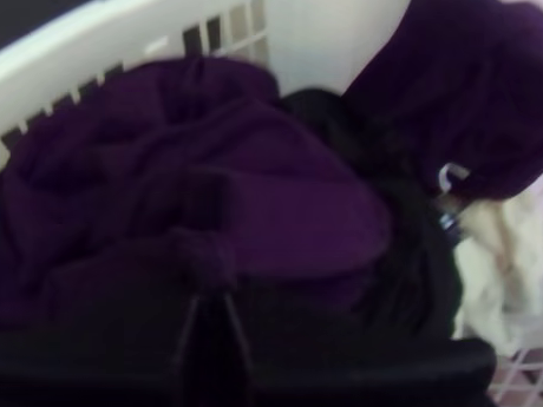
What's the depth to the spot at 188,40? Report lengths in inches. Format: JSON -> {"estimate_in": 10.9}
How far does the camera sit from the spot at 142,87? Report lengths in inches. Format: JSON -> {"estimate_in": 9.0}
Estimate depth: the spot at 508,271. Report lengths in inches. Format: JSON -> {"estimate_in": 11.6}
